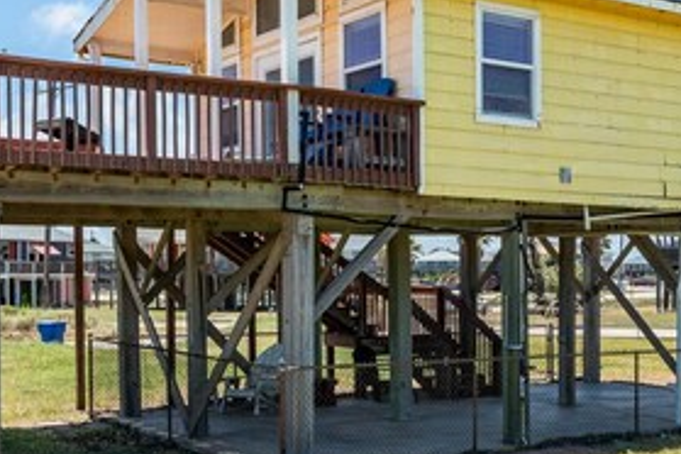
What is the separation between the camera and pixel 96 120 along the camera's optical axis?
1015 cm

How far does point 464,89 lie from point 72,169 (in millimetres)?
4919

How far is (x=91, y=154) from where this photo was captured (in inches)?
396

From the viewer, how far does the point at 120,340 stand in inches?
628

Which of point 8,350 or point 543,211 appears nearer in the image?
point 543,211

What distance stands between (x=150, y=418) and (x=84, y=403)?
1880 mm

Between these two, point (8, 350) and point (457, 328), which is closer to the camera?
point (457, 328)

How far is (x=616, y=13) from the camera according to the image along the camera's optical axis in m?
14.0

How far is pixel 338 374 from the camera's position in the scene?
2142 cm

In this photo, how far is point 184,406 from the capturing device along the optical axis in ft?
47.4

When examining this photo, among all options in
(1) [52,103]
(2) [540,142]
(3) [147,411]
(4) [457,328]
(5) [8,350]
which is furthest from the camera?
(5) [8,350]

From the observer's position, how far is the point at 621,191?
14.1 metres

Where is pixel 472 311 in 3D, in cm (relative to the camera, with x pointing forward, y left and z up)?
(1766, -224, -142)

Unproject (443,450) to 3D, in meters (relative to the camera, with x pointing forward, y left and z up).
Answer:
(12.67, -1.24, -2.68)

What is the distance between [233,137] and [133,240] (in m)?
4.49

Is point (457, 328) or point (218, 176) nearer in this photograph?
point (218, 176)

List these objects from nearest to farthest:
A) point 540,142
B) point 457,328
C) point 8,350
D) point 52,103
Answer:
point 52,103 < point 540,142 < point 457,328 < point 8,350

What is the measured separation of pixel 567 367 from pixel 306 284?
262 inches

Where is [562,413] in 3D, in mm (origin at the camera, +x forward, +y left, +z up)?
(16026, -3413, -2854)

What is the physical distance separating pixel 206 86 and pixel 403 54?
2.79 m

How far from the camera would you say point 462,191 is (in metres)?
12.6

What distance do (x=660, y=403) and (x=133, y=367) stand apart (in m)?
8.49

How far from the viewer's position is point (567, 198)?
13546mm
